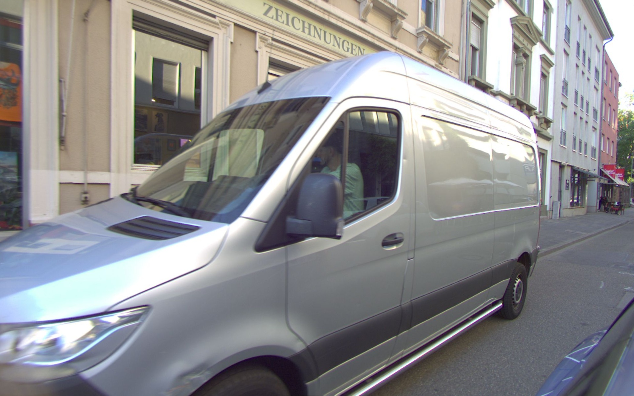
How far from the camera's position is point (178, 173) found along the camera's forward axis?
298 cm

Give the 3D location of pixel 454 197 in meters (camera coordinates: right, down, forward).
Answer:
(1.19, 0.03, 2.76)

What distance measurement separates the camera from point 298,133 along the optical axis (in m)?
1.70

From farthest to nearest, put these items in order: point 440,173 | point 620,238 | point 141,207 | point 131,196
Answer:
1. point 620,238
2. point 440,173
3. point 131,196
4. point 141,207

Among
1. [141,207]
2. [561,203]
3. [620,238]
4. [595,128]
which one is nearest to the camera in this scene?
[141,207]

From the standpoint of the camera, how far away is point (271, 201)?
1.67 meters

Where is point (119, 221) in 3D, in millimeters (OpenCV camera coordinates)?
(-949, 129, 1611)

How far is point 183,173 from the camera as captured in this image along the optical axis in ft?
9.96

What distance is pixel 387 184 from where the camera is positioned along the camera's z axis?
7.83 feet

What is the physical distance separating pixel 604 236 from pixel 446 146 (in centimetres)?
1389

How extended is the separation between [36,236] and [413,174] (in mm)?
2276

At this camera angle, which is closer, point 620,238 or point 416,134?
point 416,134

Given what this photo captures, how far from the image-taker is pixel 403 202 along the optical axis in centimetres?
210

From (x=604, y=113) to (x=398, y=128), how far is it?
1331 inches

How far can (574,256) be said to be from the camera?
27.1 feet

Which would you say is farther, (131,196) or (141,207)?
(131,196)

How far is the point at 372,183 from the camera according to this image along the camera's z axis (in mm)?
2421

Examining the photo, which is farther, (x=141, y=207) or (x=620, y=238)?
(x=620, y=238)

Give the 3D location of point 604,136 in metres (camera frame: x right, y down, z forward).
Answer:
(23.73, -4.50, 26.67)

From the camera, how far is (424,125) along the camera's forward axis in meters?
2.50

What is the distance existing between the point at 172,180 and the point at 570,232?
14700mm

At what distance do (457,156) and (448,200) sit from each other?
16.2 inches

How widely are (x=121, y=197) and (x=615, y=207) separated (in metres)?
37.7
